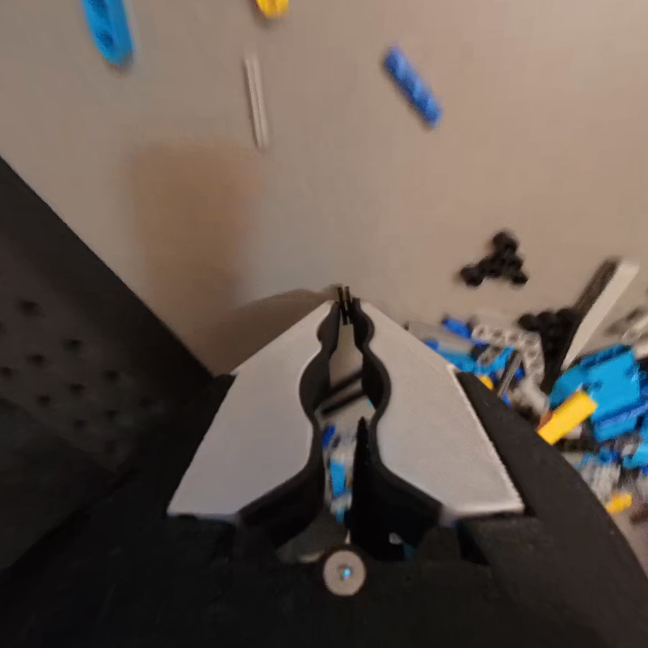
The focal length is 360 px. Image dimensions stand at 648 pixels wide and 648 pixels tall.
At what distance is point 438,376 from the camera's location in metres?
0.092

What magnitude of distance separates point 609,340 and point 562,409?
40 millimetres

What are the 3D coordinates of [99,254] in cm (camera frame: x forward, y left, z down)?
(16.4, 9.5, -2.9)

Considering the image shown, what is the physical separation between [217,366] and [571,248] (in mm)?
175

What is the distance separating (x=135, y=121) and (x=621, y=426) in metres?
0.260

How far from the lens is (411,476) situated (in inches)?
2.62

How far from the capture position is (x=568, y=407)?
169 mm

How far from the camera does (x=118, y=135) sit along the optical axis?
134mm

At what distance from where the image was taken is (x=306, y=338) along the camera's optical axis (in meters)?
0.109

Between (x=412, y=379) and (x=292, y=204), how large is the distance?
3.38 inches

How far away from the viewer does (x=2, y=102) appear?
132 mm

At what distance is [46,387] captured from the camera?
0.188m

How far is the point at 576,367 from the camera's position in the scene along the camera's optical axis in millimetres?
165

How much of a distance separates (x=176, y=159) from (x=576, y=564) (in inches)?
6.18

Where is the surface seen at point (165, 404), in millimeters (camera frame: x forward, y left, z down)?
(193, 81, 43)

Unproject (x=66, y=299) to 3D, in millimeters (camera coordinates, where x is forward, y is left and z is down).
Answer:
(159, 106, -9)

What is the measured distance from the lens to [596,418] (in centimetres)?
17.9

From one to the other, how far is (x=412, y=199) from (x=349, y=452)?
15.8cm
